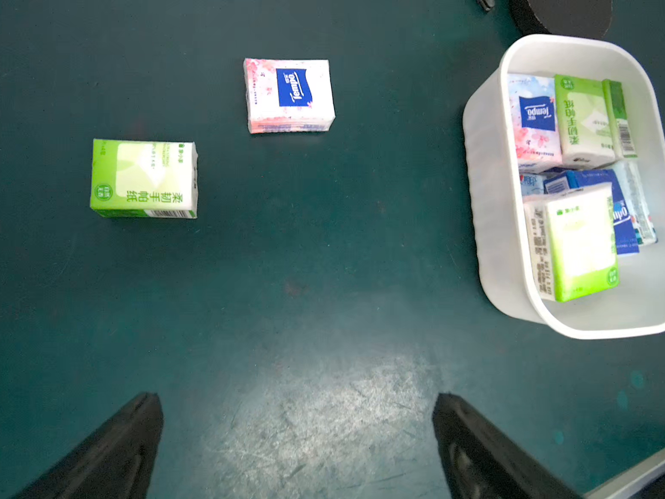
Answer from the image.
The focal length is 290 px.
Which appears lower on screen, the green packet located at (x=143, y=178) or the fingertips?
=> The fingertips
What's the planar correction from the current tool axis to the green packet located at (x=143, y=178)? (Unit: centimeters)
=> Left 11.7cm / up 3.6cm
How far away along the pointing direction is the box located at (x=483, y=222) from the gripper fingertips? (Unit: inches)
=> 7.4in
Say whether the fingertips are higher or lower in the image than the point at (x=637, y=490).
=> Higher
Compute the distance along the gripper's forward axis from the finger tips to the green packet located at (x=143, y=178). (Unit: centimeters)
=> 15.3cm
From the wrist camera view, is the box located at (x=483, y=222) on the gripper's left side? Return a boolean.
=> False
